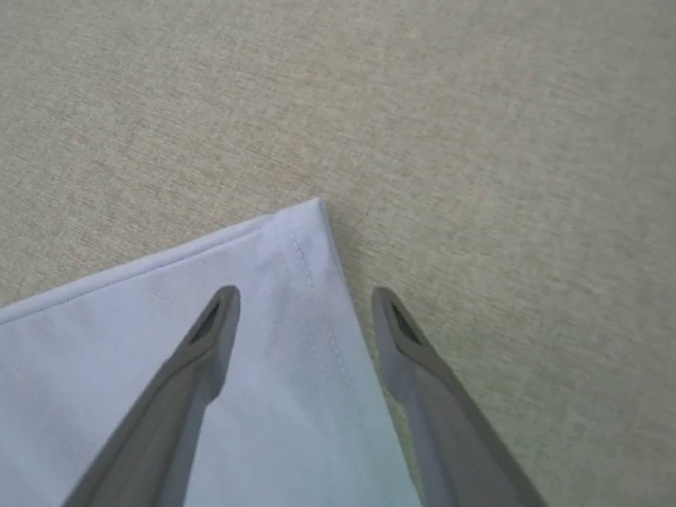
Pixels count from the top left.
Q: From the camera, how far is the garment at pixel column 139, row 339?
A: 0.125 metres.
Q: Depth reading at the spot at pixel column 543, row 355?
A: 0.122 metres.
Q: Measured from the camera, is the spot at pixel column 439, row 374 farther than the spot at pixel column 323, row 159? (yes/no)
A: No.
